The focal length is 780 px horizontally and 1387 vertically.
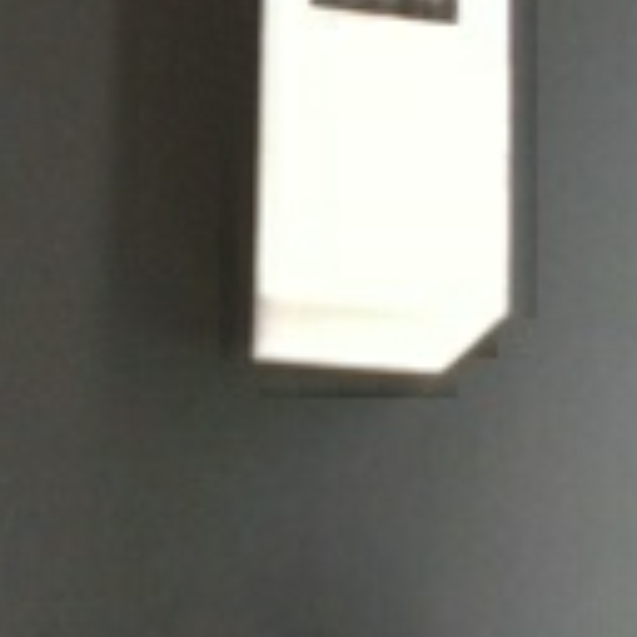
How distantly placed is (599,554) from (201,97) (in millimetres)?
77

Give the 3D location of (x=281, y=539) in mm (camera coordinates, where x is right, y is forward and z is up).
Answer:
(-6, 122, -19)

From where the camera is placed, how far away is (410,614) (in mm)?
123

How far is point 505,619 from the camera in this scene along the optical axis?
0.406 ft

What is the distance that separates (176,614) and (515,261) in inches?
2.48

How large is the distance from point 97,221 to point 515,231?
0.067 m

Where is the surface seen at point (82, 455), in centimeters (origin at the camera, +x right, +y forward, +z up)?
(-3.6, 12.0, -1.2)

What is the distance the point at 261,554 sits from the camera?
12.1 cm

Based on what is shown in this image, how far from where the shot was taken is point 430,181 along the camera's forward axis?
0.097m

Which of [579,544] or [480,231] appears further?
[579,544]

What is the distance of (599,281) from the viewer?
131mm

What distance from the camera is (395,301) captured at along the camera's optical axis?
3.75 inches

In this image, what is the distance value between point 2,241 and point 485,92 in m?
0.073

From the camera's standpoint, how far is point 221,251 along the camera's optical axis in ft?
0.409

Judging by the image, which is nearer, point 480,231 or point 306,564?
point 480,231

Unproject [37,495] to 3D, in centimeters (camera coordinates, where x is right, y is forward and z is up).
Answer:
(-4.2, 11.9, -1.5)

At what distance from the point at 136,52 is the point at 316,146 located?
4.3cm

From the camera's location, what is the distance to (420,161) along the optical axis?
0.098 metres

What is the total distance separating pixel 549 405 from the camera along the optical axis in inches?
5.03

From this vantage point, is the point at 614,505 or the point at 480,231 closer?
the point at 480,231
